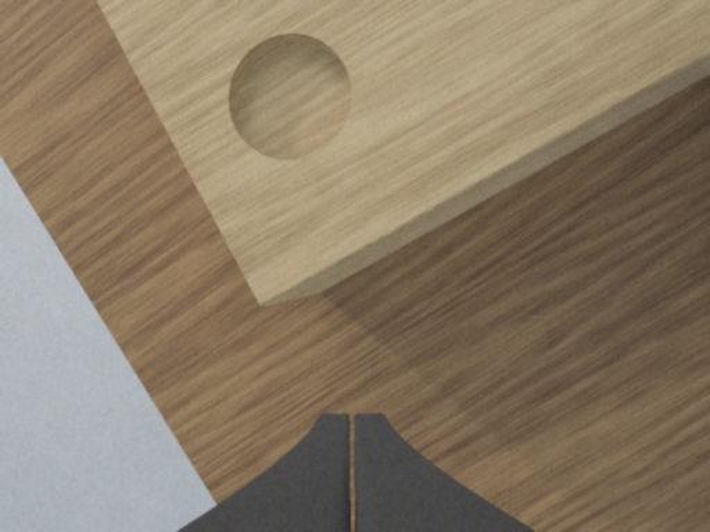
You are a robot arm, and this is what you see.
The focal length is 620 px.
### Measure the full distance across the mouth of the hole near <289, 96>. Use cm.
3.2

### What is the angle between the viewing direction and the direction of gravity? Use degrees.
9

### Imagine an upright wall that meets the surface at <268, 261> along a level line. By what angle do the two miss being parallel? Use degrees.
90

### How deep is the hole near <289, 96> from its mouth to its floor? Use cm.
0.7

